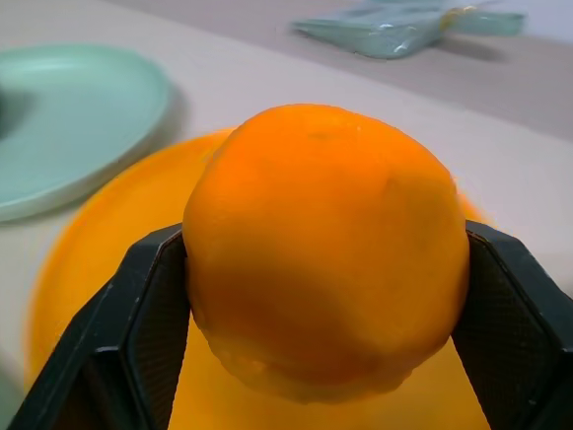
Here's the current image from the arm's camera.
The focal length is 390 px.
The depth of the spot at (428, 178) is 7.5 cm.
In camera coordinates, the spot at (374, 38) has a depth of 37.4 cm.
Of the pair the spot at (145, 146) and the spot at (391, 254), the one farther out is the spot at (145, 146).
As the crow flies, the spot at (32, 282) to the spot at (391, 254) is 17.9 cm.
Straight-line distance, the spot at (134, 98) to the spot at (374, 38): 23.0 cm.
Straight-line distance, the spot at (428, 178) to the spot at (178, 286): 5.3 cm.
